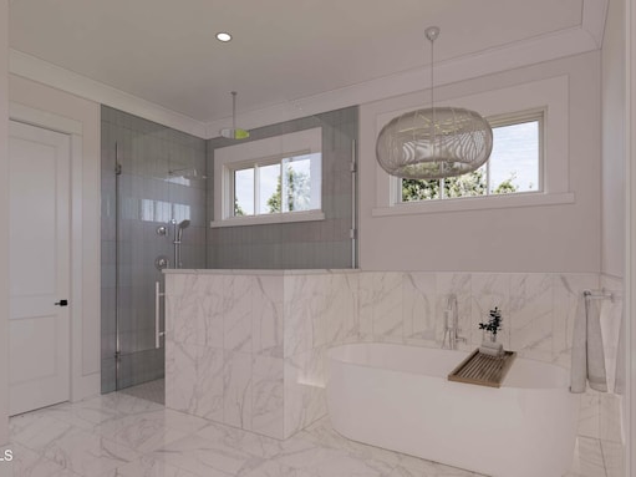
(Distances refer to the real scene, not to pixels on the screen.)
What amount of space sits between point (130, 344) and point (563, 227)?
3.53 metres

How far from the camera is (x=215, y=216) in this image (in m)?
3.98

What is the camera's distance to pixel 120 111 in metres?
4.11

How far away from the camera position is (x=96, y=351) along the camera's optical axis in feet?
12.6

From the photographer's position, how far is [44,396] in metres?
3.51

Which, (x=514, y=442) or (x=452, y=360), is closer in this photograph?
(x=514, y=442)

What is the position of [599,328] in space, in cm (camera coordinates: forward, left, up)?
(217, -138, -44)

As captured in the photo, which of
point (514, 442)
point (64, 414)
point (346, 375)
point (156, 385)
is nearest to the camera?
point (514, 442)

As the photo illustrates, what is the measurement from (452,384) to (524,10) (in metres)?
2.32

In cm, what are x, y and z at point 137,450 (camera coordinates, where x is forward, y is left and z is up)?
(276, 111, -131)

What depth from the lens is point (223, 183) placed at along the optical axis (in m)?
4.04

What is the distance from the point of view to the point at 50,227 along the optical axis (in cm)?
358

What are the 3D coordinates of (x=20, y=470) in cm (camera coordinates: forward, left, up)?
(249, 165, -129)

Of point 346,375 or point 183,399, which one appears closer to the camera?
point 346,375

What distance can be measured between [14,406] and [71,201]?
5.31ft

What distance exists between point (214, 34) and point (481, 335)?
112 inches

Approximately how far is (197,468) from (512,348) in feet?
7.22

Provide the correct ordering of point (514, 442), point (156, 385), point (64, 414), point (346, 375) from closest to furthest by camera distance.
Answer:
1. point (514, 442)
2. point (346, 375)
3. point (64, 414)
4. point (156, 385)

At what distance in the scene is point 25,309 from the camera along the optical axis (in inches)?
135

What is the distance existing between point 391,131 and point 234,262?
176 centimetres

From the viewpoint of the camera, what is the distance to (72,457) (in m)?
2.65

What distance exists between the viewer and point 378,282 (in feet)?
12.2

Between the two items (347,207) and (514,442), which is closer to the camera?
(514,442)
